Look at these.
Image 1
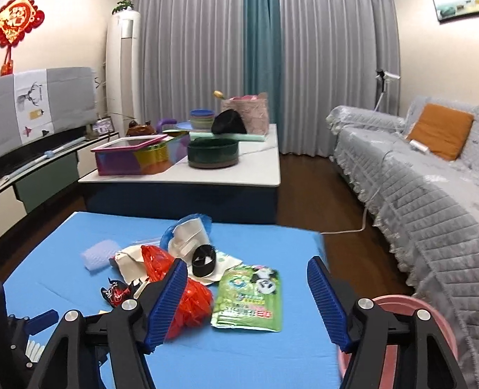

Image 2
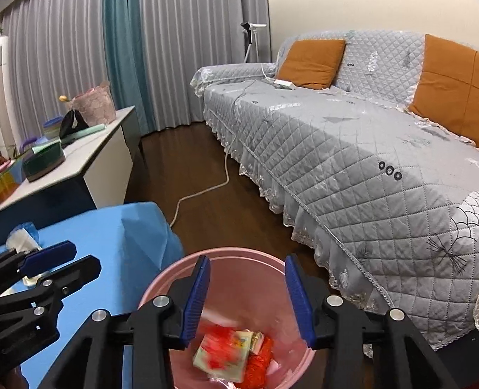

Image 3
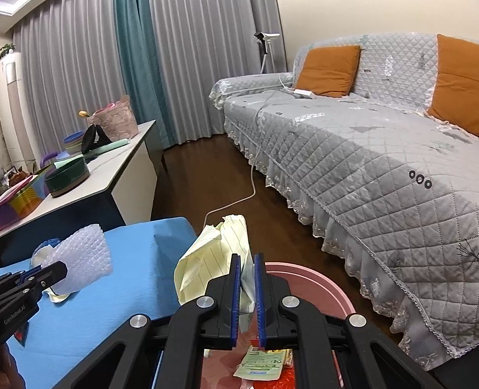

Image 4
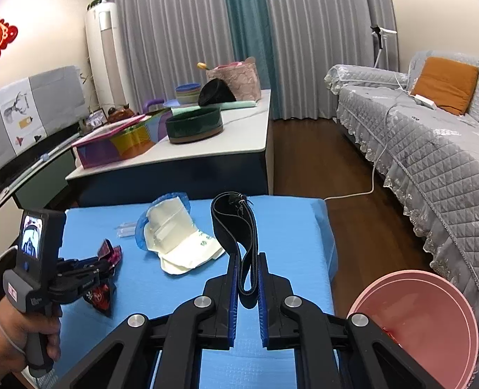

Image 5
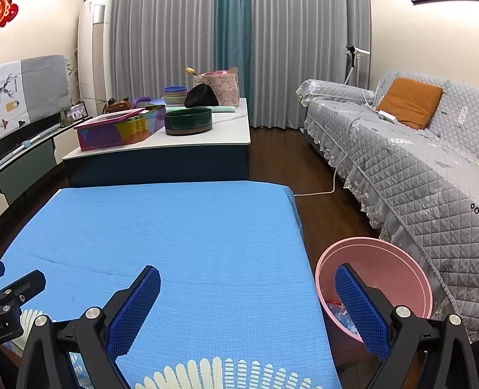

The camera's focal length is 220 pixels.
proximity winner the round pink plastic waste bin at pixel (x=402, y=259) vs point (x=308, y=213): The round pink plastic waste bin at pixel (x=402, y=259)
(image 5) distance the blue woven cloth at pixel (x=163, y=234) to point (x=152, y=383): 10 inches
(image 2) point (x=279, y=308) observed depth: 13 inches
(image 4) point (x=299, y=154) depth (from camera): 54 inches
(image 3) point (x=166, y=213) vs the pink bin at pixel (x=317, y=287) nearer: The pink bin at pixel (x=317, y=287)
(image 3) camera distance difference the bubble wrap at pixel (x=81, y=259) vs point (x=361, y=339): 5 inches
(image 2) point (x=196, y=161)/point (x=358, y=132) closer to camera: Point (x=358, y=132)
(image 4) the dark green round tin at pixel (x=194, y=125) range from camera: 18 inches
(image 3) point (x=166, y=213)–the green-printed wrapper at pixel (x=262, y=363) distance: 35 inches
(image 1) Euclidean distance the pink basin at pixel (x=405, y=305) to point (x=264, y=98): 39 inches
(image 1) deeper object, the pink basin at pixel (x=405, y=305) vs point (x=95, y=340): The pink basin at pixel (x=405, y=305)
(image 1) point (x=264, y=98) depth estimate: 39 inches
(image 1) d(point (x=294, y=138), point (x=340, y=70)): 37 inches
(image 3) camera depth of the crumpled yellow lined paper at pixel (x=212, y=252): 5 inches
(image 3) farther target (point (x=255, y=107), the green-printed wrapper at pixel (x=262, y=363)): Point (x=255, y=107)
